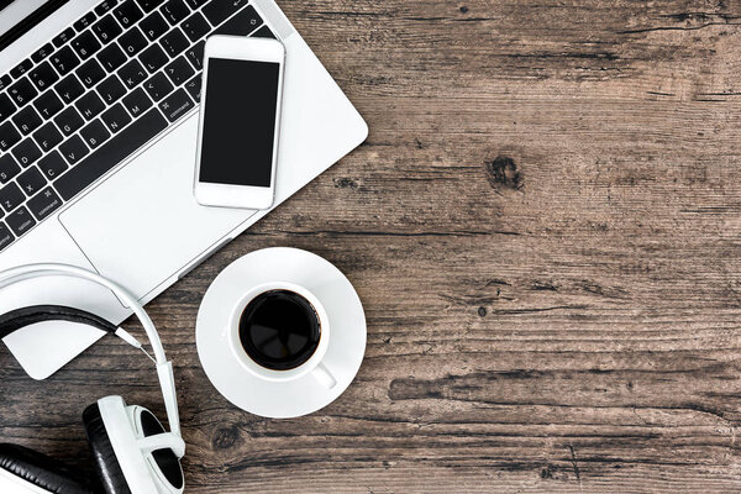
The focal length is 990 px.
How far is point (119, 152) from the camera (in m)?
0.729
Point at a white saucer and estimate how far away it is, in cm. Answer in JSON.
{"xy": [300, 387], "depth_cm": 74.2}
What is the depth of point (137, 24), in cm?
72.9
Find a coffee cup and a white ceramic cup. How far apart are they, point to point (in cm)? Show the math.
Coffee cup: pixel (280, 334), depth ~ 74.3 cm
White ceramic cup: pixel (297, 371), depth ~ 72.3 cm
Difference in the image plane ~ 2.9 cm
Depth difference = 74.3 - 72.3 = 2.0 cm
Straight-line distance = sqrt(difference in the image plane**2 + depth difference**2) = sqrt(2.9**2 + 2.0**2) = 3.5 cm
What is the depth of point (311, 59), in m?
0.745
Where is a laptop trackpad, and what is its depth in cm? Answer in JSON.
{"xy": [148, 216], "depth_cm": 73.3}
